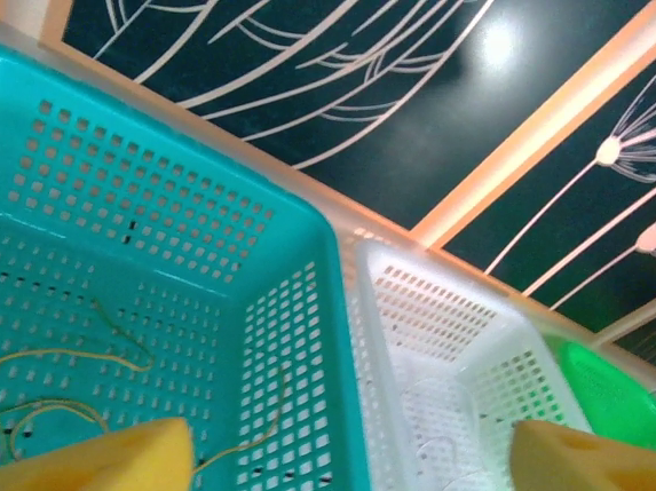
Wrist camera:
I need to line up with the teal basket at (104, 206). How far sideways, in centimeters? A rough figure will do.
It's 17 centimeters to the left.
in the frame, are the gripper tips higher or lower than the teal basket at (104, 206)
In the frame, the gripper tips appear lower than the teal basket at (104, 206).
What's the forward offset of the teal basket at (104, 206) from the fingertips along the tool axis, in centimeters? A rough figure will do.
Approx. 24 centimeters.
